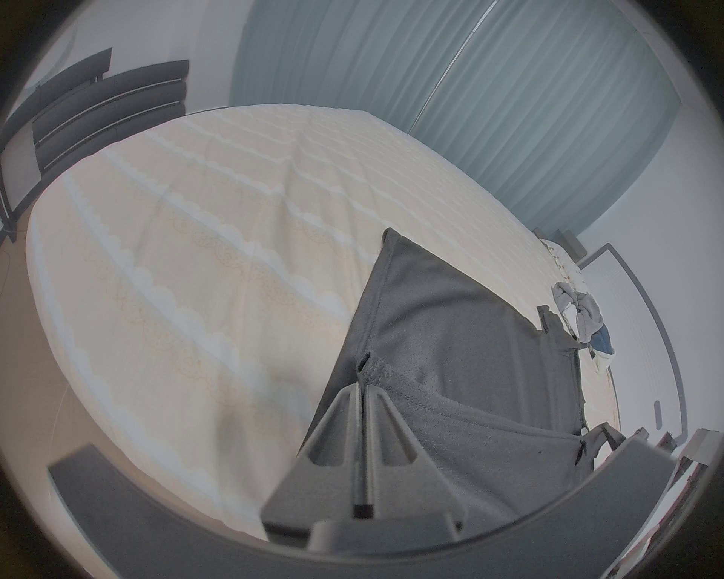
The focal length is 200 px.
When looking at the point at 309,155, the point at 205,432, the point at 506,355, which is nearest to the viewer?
the point at 205,432

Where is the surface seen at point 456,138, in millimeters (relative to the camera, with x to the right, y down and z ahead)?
(672, -1076, 1082)

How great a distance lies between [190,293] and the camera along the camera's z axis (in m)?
0.11

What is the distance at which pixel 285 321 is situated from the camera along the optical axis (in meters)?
0.13

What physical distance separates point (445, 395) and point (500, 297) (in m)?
0.21

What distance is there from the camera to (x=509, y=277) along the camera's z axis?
0.36 metres

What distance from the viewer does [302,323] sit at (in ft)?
0.45

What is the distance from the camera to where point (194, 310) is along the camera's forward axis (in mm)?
105

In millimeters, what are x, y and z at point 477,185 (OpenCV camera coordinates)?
(615, -553, 867)

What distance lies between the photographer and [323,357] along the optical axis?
5.11 inches

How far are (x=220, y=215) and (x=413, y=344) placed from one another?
0.21m

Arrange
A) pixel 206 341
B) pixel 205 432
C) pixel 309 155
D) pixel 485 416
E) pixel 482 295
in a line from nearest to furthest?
pixel 205 432, pixel 206 341, pixel 485 416, pixel 482 295, pixel 309 155

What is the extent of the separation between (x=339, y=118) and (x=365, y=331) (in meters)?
0.73

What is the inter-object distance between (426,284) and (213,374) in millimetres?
205

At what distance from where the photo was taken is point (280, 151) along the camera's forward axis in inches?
10.06

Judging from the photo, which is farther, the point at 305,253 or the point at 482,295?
the point at 482,295

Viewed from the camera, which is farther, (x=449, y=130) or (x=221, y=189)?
(x=449, y=130)

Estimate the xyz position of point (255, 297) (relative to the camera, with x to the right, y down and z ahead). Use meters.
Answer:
(-0.074, 0.005, 0.128)

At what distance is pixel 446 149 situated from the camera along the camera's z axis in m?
1.16

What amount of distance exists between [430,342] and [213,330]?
0.565 feet

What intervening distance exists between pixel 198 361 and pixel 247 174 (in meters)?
0.21

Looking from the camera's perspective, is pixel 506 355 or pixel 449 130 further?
pixel 449 130

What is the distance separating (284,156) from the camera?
24.9 cm
